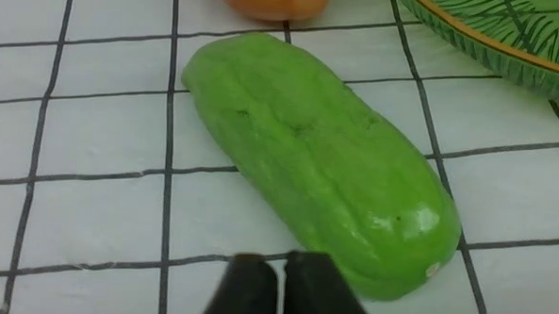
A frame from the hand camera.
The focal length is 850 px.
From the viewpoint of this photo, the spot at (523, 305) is 10.0 inches away.
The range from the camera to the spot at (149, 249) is 10.6 inches.
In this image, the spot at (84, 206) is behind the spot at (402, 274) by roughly 1.9 inches.
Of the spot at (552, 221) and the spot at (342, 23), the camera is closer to the spot at (552, 221).
